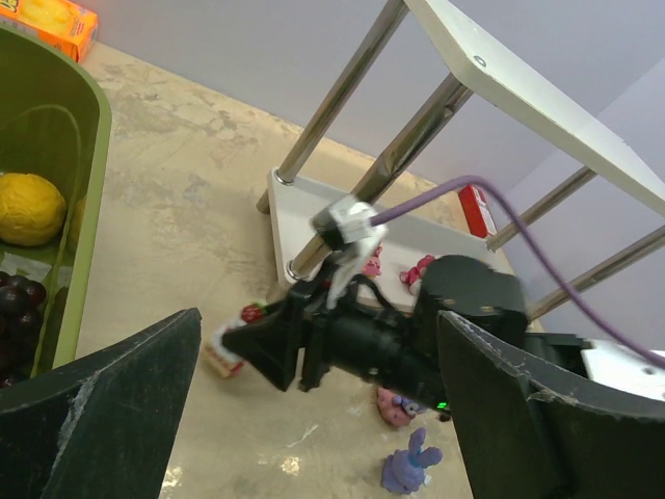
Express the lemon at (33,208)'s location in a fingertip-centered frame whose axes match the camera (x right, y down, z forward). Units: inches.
(-9.6, -2.4, 7.2)
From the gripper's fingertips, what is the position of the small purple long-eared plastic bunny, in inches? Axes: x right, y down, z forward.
(3.1, 7.8, 10.7)
